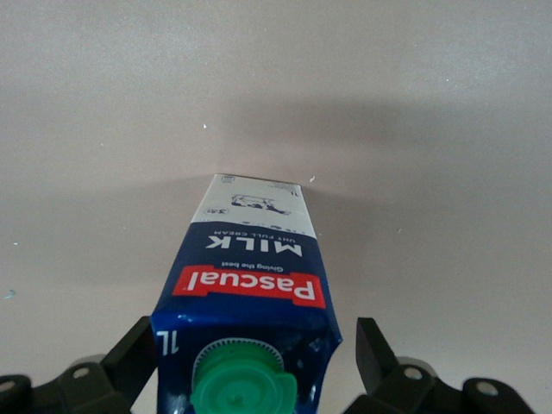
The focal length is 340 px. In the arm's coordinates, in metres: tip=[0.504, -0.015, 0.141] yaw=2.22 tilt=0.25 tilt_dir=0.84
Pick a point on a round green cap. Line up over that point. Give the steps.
Round green cap: pixel (240, 379)
Going straight down, the gripper lands at: (258, 225)
Error right in the picture ≈ -0.004 m
Error up in the picture ≈ 0.026 m (measured in the arm's xy plane; from this camera angle, the point appears below the landing spot)
Picture right, in the arm's axes = (cos(yaw), sin(yaw)) = (cos(2.22), sin(2.22)) = (-0.605, 0.797)
Picture up, in the arm's axes = (-sin(yaw), cos(yaw)) = (-0.797, -0.605)
Move = error right · picture right + error up · picture up = -0.004 · (-0.605, 0.797) + 0.026 · (-0.797, -0.605) = (-0.018, -0.019) m
Goal = tip + move = (0.504, -0.015) + (-0.018, -0.019) = (0.486, -0.034) m
Length of the move = √((-0.018)² + (-0.019)²) = 0.026 m
Already lined up (within 0.02 m)? 0.026 ≥ 0.02, so no
